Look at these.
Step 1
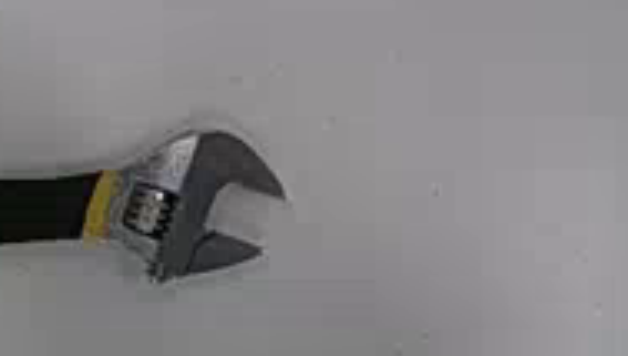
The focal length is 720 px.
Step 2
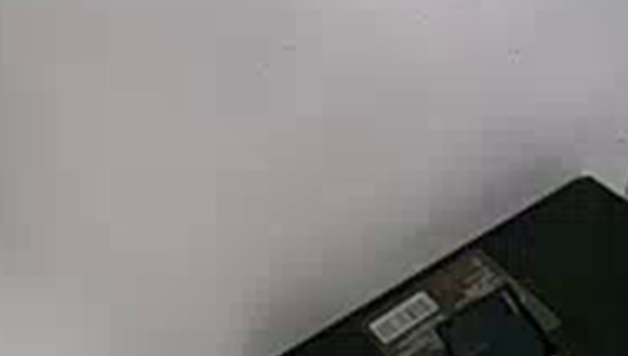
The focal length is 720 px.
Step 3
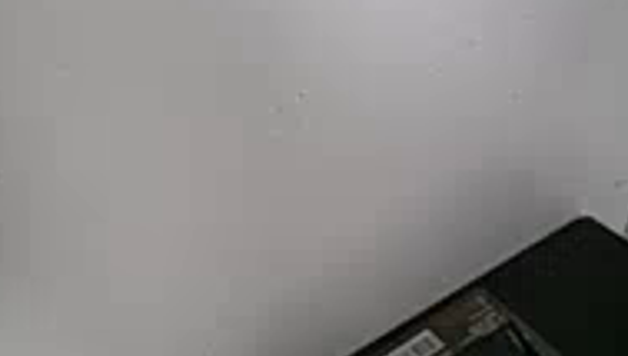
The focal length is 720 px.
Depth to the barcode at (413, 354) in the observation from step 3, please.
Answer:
52.3 centimetres.
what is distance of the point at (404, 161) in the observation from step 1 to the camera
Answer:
27.5 centimetres.
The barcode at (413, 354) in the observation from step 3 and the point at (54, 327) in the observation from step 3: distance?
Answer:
27.7 centimetres.
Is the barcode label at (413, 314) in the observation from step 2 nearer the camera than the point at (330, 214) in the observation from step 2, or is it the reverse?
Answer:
The point at (330, 214) in the observation from step 2.
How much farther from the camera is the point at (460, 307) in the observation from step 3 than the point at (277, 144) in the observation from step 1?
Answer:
29.2 centimetres.
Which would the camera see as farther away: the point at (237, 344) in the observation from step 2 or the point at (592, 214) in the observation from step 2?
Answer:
The point at (592, 214) in the observation from step 2.
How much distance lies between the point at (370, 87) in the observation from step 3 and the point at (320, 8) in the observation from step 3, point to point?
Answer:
6.3 centimetres.
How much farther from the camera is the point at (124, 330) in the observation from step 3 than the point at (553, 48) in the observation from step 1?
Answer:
6.7 centimetres.
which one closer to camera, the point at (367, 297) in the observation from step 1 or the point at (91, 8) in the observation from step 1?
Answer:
The point at (91, 8) in the observation from step 1.
